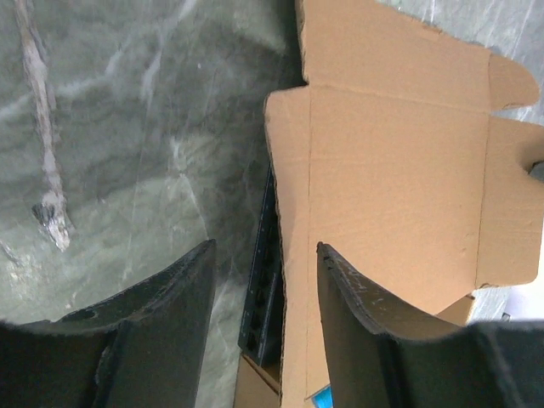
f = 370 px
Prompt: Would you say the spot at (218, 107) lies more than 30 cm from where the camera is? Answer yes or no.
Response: no

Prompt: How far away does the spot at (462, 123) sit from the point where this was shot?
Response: approx. 31.3 cm

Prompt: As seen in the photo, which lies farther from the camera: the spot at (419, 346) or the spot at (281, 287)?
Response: the spot at (281, 287)

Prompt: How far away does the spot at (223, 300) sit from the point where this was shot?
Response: approx. 23.1 cm

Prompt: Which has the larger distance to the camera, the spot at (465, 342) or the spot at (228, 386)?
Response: the spot at (228, 386)

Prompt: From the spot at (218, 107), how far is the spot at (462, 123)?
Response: approx. 23.2 cm

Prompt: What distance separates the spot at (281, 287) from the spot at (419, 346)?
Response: approx. 18.5 cm

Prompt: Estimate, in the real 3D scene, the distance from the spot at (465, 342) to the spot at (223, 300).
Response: approx. 20.6 cm

